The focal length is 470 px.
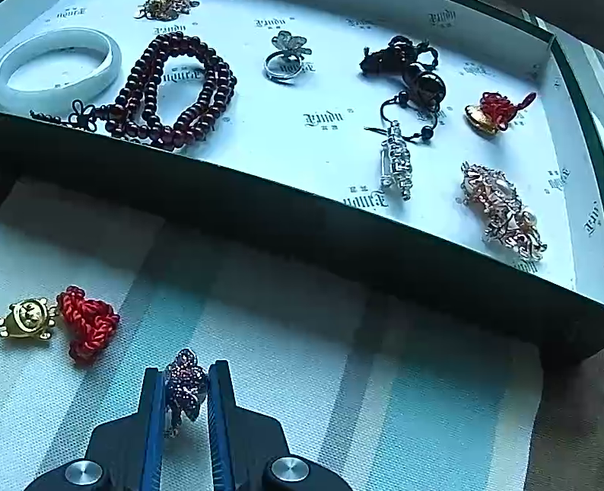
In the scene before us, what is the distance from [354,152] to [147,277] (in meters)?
0.104

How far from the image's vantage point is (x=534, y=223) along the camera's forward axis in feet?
0.595

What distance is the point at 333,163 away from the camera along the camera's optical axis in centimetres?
19.5

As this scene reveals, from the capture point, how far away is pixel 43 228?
15.4cm

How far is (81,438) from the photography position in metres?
0.116

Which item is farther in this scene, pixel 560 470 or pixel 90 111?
pixel 90 111

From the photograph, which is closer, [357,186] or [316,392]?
[316,392]

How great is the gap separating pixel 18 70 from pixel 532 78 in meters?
0.321

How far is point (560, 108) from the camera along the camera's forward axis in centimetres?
23.8

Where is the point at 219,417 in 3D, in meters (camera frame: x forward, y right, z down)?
(0.093, -0.016, 0.037)

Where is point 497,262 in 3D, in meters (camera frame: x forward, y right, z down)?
(0.134, 0.061, 0.004)

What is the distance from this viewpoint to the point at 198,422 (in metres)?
0.127

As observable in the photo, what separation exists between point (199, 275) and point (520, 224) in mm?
133

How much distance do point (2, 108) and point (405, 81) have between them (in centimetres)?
20.6

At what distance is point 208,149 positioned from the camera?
7.38 inches

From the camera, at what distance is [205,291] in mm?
152

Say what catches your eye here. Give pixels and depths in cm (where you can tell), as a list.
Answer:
- green tray (255, 212): 14.7 cm
- silver ring (287, 55)
- white bangle (55, 71)
- dark red bead string (181, 90)
- red knotted cord (90, 326)
- small purple jewelled brooch (187, 384): 12.1 cm

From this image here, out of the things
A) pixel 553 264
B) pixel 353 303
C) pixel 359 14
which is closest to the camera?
pixel 353 303
